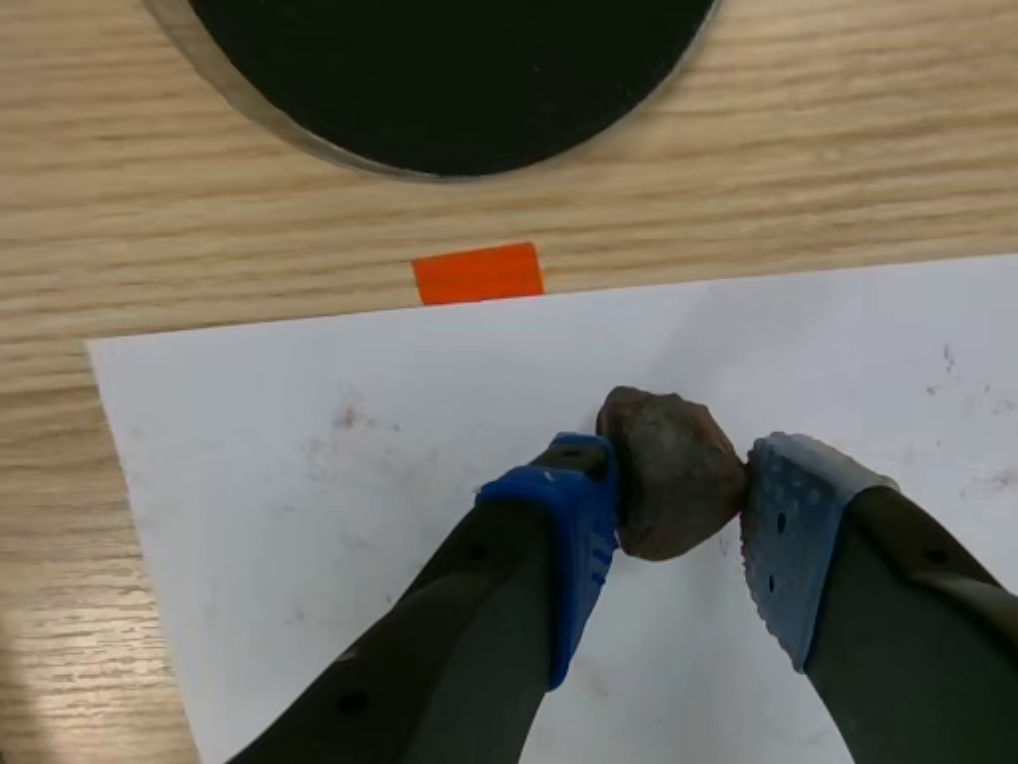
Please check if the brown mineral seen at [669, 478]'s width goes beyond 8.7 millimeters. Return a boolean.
true
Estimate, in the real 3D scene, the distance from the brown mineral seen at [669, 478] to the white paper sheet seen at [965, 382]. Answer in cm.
That's roughly 5.2 centimeters.
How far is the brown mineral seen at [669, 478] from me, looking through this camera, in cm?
Roughly 13.1 centimeters.
